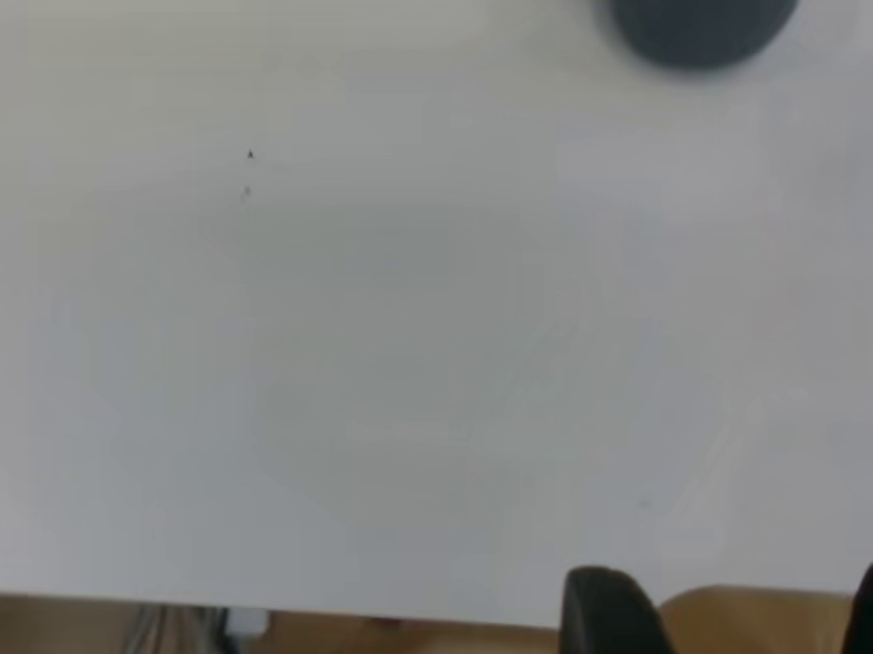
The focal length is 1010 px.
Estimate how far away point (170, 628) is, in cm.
140.7
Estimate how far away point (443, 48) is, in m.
0.548
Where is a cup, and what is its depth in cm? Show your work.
Location: (698, 28)
Opposite edges: (621, 35), (776, 35)
Apparent size = 776 - 621 = 155 px
True size: about 7.9 cm
Depth = focal length * true size / apparent size = 1010 * 7.9 / 155 = 51.5 cm
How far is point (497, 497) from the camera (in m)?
0.488
